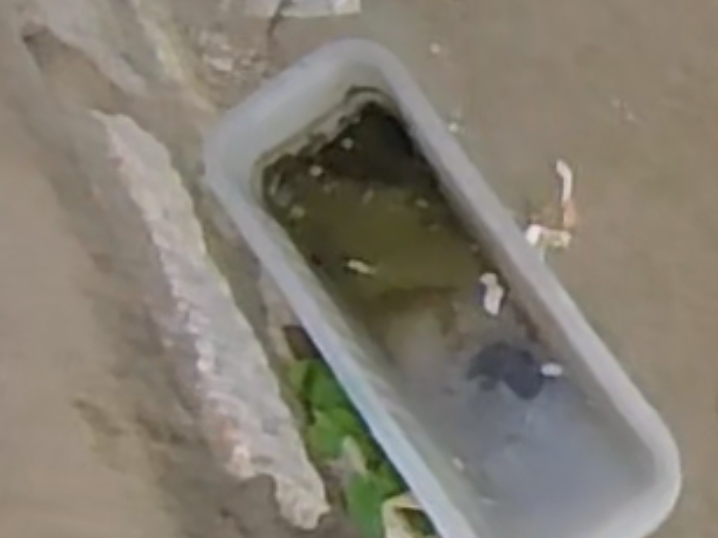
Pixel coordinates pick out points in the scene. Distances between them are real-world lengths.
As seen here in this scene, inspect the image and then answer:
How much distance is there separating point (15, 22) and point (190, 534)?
363 mm

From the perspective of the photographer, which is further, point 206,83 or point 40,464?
point 206,83

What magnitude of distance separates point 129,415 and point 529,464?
38.4cm

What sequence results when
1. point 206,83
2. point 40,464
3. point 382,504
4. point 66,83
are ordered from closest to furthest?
point 40,464 → point 66,83 → point 382,504 → point 206,83

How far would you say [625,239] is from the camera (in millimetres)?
1131

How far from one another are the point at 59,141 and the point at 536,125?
39.6 cm

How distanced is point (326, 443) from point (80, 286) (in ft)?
1.05

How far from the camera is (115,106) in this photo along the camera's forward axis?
1014 millimetres

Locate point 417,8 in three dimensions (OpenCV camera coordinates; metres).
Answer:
(0.046, -0.205, 1.194)

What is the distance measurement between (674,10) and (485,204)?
0.24 meters

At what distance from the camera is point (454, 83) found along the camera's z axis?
1.17 meters

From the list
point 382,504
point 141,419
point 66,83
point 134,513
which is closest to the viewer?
point 134,513

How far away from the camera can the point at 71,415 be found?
2.262 ft

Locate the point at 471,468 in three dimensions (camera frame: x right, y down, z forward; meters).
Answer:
(0.078, 0.139, 1.075)

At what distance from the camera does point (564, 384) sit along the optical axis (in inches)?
42.54

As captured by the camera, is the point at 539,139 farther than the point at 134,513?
Yes

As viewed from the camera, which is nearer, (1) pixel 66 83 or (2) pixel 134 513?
(2) pixel 134 513

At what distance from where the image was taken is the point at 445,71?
1173mm

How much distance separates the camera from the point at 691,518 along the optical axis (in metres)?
1.08

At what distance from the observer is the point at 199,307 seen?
947 mm

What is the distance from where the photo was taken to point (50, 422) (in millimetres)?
661

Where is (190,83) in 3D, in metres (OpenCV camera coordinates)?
(-0.131, -0.145, 1.191)

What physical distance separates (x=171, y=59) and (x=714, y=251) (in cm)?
43.9
